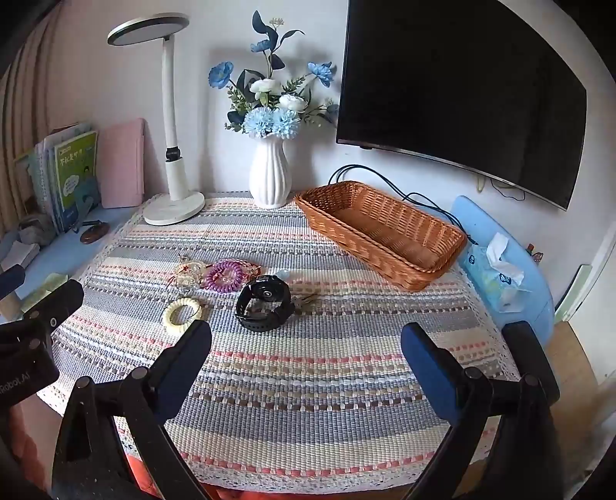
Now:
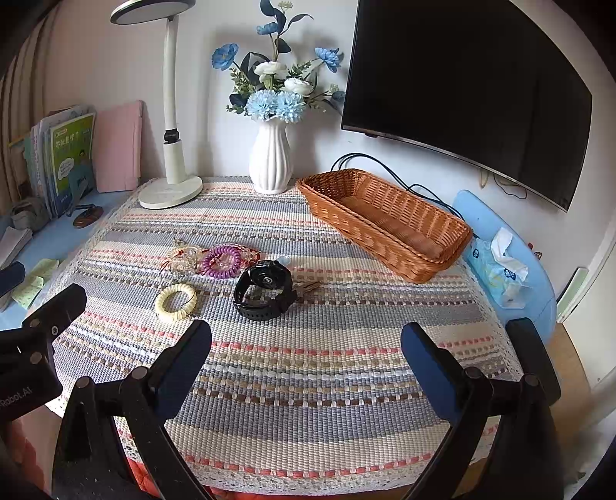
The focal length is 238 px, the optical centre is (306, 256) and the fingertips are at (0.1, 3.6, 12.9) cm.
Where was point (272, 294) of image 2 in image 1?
[271, 306]
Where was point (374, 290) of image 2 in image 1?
[370, 301]
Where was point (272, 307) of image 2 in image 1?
[272, 319]
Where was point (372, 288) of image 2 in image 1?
[368, 298]
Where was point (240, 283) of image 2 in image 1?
[242, 296]
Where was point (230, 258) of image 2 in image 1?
[232, 273]
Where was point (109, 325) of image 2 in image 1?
[119, 337]
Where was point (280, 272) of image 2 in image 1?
[279, 286]
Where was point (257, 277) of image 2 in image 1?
[257, 291]
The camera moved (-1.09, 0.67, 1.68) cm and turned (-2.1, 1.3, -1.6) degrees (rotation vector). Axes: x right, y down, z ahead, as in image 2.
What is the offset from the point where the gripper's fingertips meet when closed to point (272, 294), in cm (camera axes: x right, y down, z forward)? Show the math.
Match in image 1: (271, 306)
Lens distortion: small
Without the rotation = (271, 306) rotated by (2.1, -1.3, 1.6) degrees = (264, 296)
Parallax in x = 264 - 272 = -8 px, too small to triangulate
Depth by eye ≈ 28.4 cm
Right of the camera ≈ -4.2 cm
Down from the camera ≈ 4.6 cm
Offset = (right, down, depth) - fingertips = (-4.2, 4.6, 28.4) - (0.1, 3.6, 12.9) = (-4.3, 1.0, 15.5) cm
Between the fingers? no
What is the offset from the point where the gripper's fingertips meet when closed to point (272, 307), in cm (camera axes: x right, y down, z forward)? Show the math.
Match in image 1: (272, 319)
Lens distortion: small
Without the rotation = (272, 319) rotated by (2.1, -1.3, 1.6) degrees = (265, 309)
Parallax in x = 265 - 272 = -7 px, too small to triangulate
Depth by eye ≈ 23.9 cm
Right of the camera = (x - centre x) · depth / focal length = (272 - 306) · 23.9 / 238 = -3.4 cm
Down from the camera = (y - centre y) · depth / focal length = (307 - 256) · 23.9 / 238 = 5.1 cm
Offset = (right, down, depth) - fingertips = (-3.4, 5.1, 23.9) - (0.1, 3.6, 12.9) = (-3.5, 1.5, 11.0) cm
Between the fingers? no
